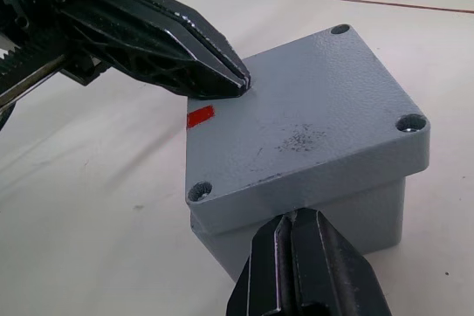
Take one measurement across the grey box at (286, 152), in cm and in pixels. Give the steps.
Real span: about 6.8 cm
Endpoints: (186, 172), (428, 124)
Span in the image = sqrt((428 - 186)^2 + (172 - 124)^2) = 247 px
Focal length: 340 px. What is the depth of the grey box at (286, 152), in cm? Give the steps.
Distance = focal length * real span / span in the image = 340 * 6.8 / 247 = 9.4 cm
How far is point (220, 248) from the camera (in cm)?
10.8
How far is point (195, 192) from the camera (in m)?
0.098
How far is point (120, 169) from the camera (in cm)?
19.0
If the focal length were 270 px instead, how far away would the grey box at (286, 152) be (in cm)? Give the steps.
Distance = focal length * real span / span in the image = 270 * 6.8 / 247 = 7.4 cm
